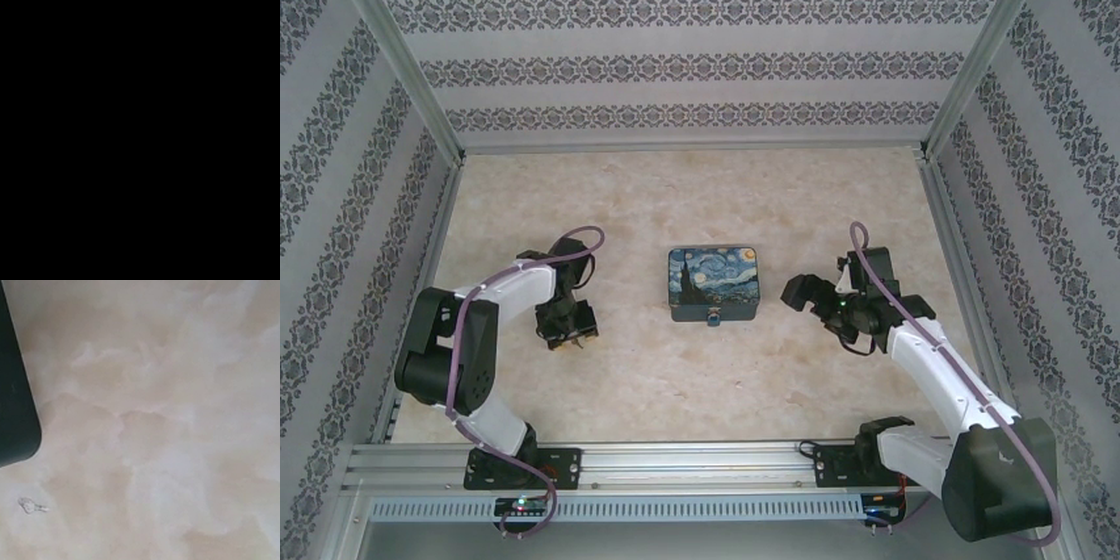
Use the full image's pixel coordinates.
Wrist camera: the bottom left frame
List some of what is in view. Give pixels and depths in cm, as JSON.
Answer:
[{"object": "table", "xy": [256, 342], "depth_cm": 16.4}]

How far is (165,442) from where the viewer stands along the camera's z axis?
0.607ft

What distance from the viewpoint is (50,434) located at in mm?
210

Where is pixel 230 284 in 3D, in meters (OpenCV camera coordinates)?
(0.030, -0.045, 0.165)

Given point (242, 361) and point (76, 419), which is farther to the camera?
point (76, 419)

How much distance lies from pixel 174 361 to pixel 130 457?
4.1cm

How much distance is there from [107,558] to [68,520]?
0.023 metres

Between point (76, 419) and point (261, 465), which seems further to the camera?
point (76, 419)

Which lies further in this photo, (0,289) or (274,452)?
(0,289)

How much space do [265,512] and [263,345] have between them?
56 millimetres

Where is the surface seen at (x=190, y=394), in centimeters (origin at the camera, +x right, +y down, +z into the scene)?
(1.8, -0.9, 17.8)

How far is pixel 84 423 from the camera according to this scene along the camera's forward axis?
200 mm

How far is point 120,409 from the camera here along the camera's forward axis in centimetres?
19.2

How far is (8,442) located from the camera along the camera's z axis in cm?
19.4

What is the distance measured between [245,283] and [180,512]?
84 mm

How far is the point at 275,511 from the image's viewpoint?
170mm

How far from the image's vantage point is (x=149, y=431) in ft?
0.614

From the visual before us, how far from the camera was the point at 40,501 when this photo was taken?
21.8 centimetres
